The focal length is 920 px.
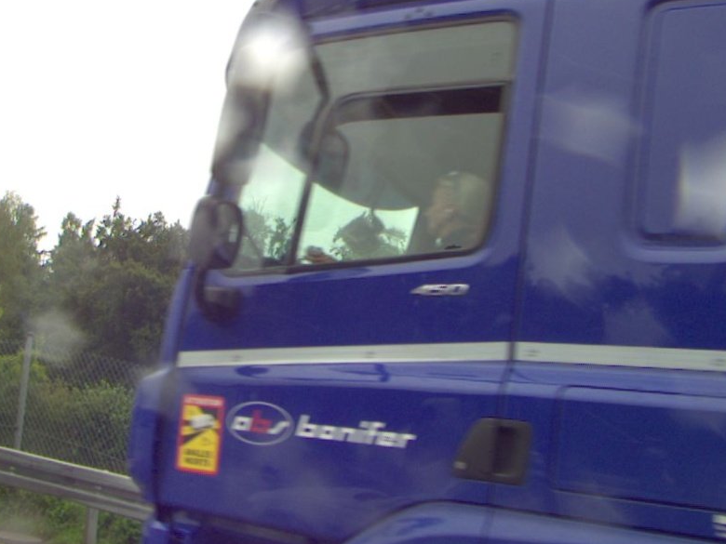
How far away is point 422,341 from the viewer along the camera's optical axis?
2.72 meters

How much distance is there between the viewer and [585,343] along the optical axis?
2561 mm

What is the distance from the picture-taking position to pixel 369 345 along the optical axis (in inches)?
108

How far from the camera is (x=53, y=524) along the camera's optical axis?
7979 millimetres

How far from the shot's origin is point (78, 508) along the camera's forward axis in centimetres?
821

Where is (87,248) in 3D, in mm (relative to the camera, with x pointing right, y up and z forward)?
(-22036, 1920, 71847)

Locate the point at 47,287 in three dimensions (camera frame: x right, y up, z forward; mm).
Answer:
(-24695, -982, 69589)

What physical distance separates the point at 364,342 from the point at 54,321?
64.1 m

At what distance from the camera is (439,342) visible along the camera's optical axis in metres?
2.68

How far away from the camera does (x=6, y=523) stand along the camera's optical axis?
7900 mm

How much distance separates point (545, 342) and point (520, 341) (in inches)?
3.0

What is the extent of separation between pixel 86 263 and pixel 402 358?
236ft

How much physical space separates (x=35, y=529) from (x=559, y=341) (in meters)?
6.70

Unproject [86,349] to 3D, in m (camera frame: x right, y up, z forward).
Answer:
(-18.67, -4.88, 59.92)

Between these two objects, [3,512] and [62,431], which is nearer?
[3,512]

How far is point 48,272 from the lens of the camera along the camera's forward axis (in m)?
71.6

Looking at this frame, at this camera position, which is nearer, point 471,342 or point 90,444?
point 471,342

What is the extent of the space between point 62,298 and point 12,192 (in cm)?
1298

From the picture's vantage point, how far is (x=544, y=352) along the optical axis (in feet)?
8.47

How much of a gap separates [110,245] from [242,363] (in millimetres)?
63457

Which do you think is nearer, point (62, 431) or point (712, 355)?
point (712, 355)

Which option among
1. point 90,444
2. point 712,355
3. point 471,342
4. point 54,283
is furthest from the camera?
point 54,283

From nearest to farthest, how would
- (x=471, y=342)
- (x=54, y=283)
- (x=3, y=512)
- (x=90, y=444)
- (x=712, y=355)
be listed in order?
(x=712, y=355) < (x=471, y=342) < (x=3, y=512) < (x=90, y=444) < (x=54, y=283)
